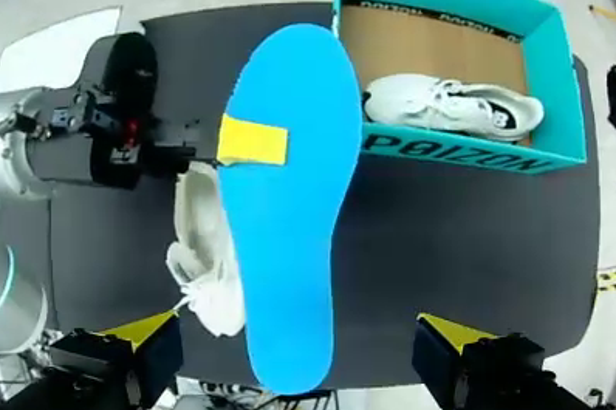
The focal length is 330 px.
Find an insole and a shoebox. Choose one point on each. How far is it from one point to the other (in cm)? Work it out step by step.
Insole: at (299, 85), depth ≈ 20.0 cm
Shoebox: at (409, 17), depth ≈ 51.5 cm
Difference across the image ≈ 33.9 cm
Depth difference = 51.5 − 20.0 = 31.5 cm
Total distance = √(difference across the image² + depth difference²) = √(33.9² + 31.5²) = 46.3 cm
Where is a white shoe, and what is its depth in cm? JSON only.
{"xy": [418, 101], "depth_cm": 42.5}
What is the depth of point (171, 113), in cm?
54.1
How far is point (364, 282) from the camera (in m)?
0.521
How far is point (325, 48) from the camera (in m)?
0.203
